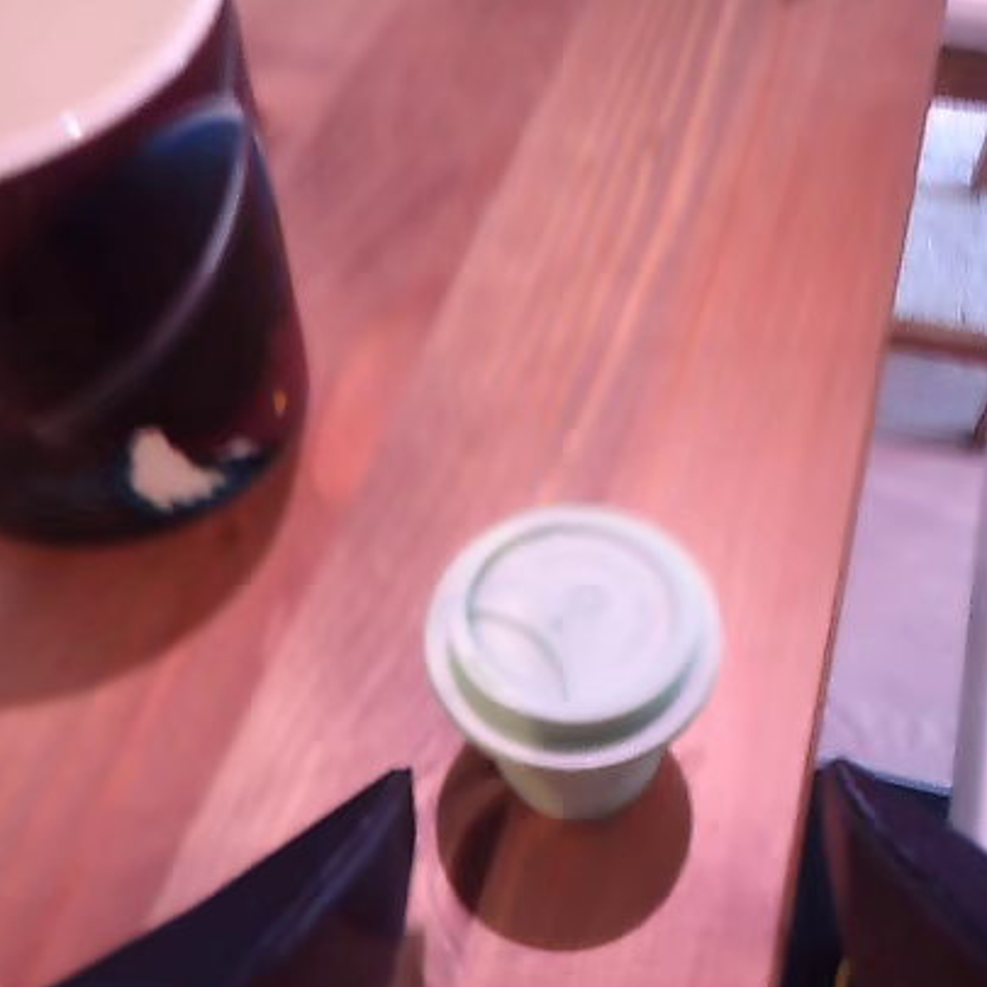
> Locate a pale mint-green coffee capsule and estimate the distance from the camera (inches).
(571, 649), 5.1 inches
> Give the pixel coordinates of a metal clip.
No metal clip in view, so I can't say.
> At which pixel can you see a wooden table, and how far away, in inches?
(612, 254), 8.9 inches
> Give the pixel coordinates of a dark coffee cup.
(30, 300)
